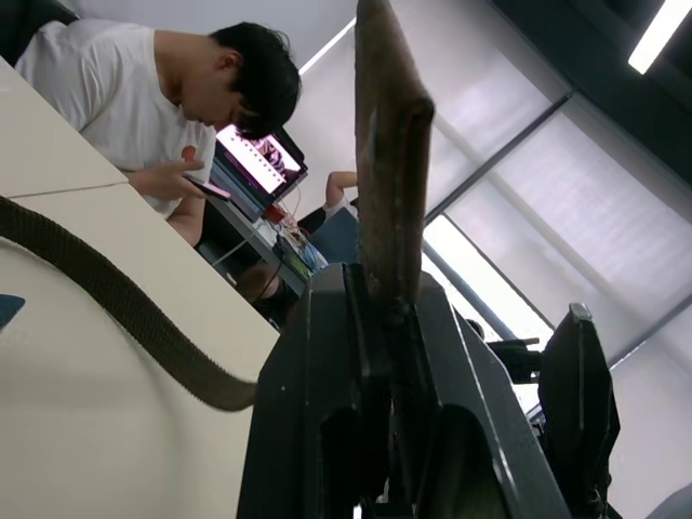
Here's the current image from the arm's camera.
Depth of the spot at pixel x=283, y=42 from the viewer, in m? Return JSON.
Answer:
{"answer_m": 0.951}
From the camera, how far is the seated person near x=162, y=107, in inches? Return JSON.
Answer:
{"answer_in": 37.4}
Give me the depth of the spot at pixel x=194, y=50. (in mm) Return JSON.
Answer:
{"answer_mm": 939}
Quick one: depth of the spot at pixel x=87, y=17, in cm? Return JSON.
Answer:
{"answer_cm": 93.0}
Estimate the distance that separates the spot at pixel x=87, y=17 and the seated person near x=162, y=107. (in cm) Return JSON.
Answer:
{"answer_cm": 25.1}
